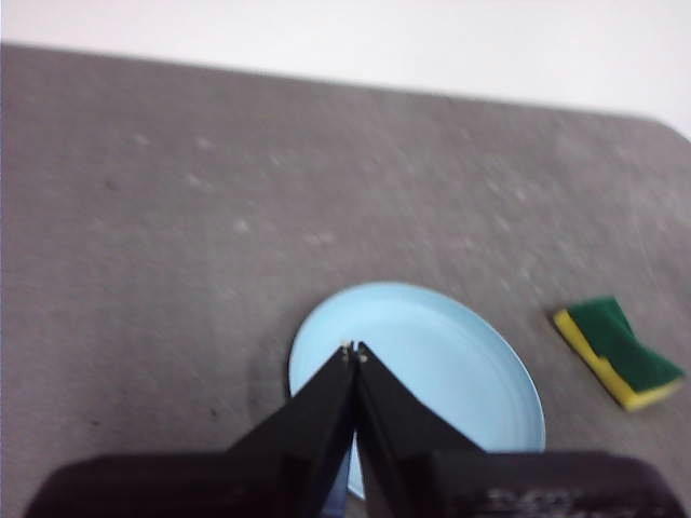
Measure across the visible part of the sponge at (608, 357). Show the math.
Real size ≈ 5.0 cm
Opposite edges: (593, 372), (634, 333)
Size in the image = √((634 − 593)² + (372 − 333)²) = 57 px
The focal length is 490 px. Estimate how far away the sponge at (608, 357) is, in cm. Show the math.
Depth = focal length × real size ÷ size in the image = 490 × 5.0 ÷ 57 = 43.0 cm
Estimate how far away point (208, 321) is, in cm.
39.4
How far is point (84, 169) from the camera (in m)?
0.478
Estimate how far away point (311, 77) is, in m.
0.752
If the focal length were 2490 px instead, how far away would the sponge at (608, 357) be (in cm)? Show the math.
Depth = focal length × real size ÷ size in the image = 2490 × 5.0 ÷ 57 = 218.4 cm
